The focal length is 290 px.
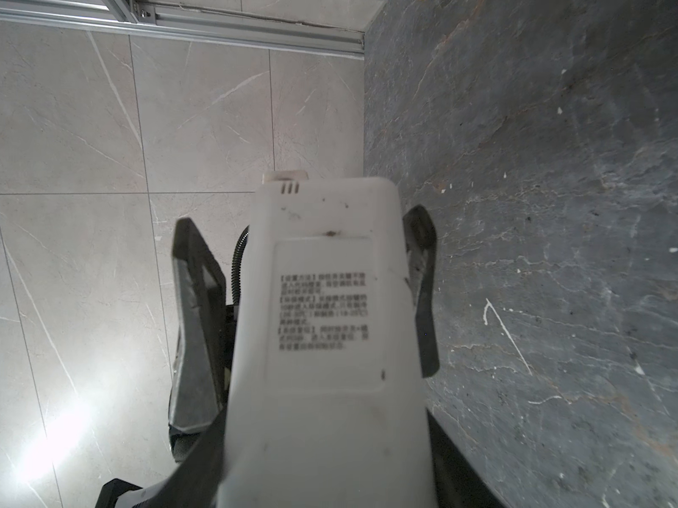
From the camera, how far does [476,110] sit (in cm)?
28.6

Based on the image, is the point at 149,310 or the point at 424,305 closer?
the point at 424,305

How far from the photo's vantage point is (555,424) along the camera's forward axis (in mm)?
227

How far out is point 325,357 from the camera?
0.08 meters

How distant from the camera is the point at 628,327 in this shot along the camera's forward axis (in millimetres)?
180

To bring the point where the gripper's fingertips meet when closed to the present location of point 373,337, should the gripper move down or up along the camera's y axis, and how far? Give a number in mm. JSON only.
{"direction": "up", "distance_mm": 29}

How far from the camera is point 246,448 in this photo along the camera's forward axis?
7.0cm

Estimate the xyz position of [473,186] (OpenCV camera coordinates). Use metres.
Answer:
(0.136, -0.064, 0.294)

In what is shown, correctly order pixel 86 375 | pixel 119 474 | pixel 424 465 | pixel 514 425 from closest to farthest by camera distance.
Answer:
pixel 424 465 → pixel 514 425 → pixel 86 375 → pixel 119 474

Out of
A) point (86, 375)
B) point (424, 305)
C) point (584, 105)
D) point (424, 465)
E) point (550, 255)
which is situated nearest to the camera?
point (424, 465)

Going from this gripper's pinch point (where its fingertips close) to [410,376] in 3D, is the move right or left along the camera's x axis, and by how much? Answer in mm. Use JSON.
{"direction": "right", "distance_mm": 23}

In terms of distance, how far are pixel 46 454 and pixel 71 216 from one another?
48.8 cm

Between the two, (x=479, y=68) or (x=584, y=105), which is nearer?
(x=584, y=105)

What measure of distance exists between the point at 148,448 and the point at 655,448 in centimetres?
84.3

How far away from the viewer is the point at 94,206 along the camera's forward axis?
533 millimetres

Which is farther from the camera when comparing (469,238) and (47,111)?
(47,111)

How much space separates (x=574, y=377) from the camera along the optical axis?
0.21m

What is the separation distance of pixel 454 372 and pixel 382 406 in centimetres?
31.0

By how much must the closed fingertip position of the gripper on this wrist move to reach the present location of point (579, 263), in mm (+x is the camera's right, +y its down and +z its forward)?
(172, -45, 110)

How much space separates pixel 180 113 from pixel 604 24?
61.4cm

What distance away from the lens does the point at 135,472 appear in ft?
2.10

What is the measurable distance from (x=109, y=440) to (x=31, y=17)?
2.554 feet

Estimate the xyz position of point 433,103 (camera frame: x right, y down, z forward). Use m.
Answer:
(0.114, -0.172, 0.351)

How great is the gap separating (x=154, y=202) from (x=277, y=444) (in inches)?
24.59

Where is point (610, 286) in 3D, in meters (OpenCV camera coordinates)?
(0.173, 0.019, 0.188)

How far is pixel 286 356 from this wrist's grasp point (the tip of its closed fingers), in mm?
32

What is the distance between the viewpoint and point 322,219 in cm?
9.2
